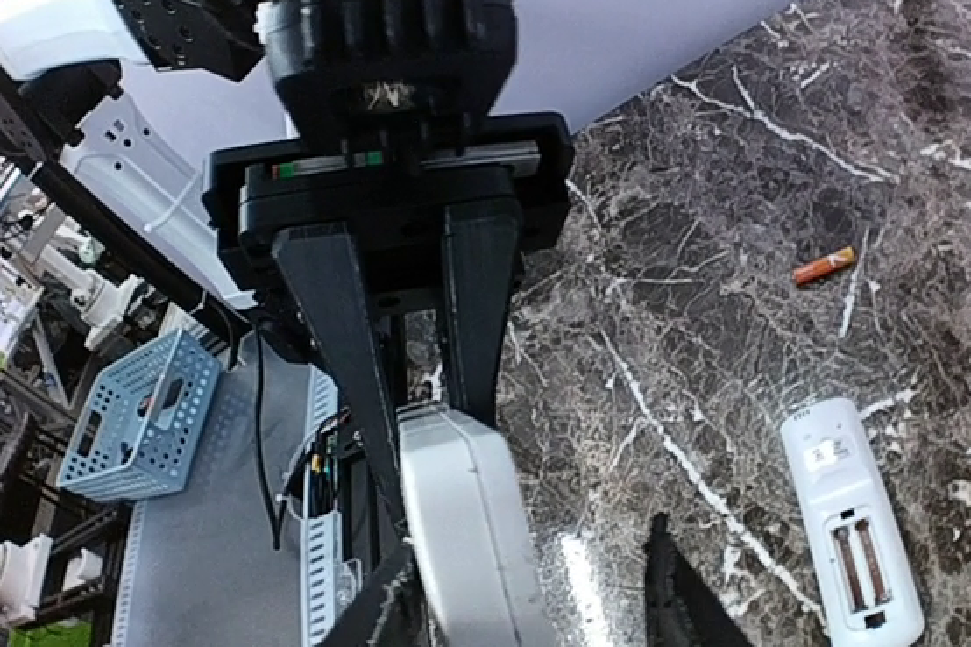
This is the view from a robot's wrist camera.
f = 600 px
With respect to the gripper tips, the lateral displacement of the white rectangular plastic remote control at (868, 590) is 157mm right.
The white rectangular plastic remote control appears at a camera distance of 221mm.
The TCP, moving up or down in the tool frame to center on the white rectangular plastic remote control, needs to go 146mm down.
